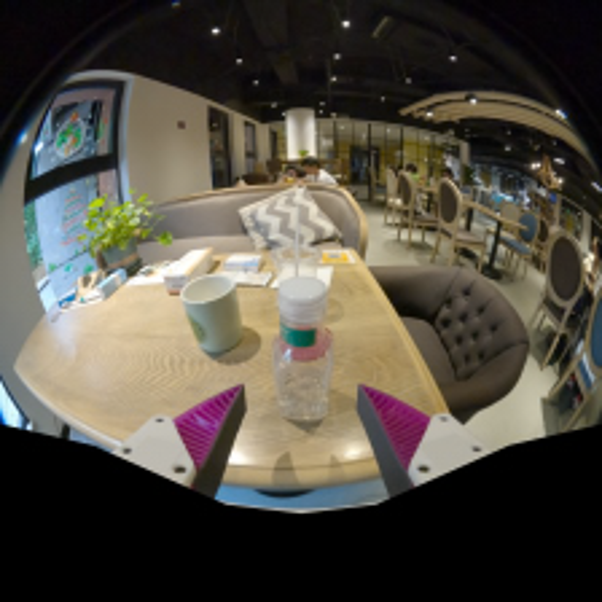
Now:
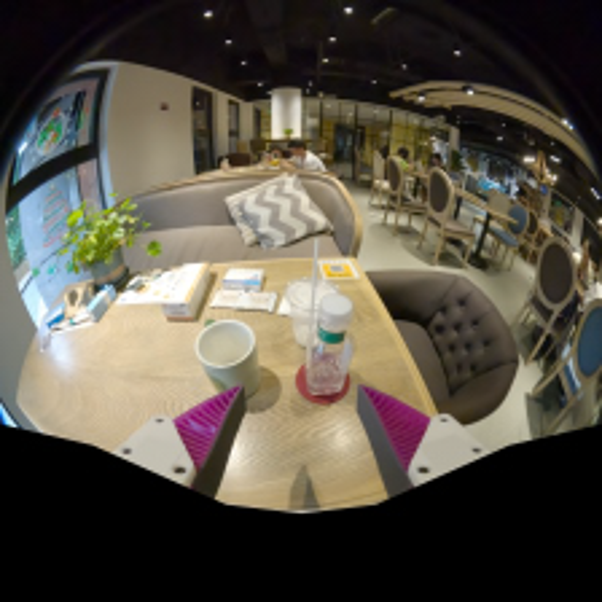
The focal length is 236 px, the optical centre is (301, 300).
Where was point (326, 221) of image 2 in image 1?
[334, 229]
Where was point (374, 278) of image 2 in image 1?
[377, 272]
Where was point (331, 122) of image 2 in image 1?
[347, 144]
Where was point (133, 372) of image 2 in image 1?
[128, 332]
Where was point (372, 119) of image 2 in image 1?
[384, 138]
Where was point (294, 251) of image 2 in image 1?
hidden
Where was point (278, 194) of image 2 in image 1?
[288, 204]
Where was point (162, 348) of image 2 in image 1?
[159, 314]
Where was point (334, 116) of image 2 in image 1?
[348, 138]
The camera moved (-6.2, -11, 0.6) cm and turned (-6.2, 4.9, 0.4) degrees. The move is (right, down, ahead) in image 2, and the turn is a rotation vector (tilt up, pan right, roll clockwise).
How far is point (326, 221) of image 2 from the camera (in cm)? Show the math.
In image 1: (334, 229)
Lens distortion: small
Without the rotation = (334, 229) rotated by (6.2, -4.9, -0.4) degrees = (314, 201)
Parallax in y = 201 - 221 = -20 px
Pixels from centre = 201 - 300 = -99 px
Depth = (focal length * move down - pixels from centre * move ahead) / parallax = (236 * (-11) - (-99) * 0.6) / (-20) = (-2596 - (-59.4)) / (-20) = -2536.6 / (-20) = 126.8 cm
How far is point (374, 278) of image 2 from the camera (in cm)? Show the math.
In image 1: (377, 272)
Lens distortion: small
Without the rotation = (377, 272) rotated by (6.2, -4.9, -0.4) degrees = (356, 246)
Parallax in y = 246 - 278 = -32 px
Pixels from centre = 246 - 300 = -54 px
Depth = (focal length * move down - pixels from centre * move ahead) / parallax = (236 * (-11) - (-54) * 0.6) / (-32) = (-2596 - (-32.4)) / (-32) = -2563.6 / (-32) = 80.1 cm
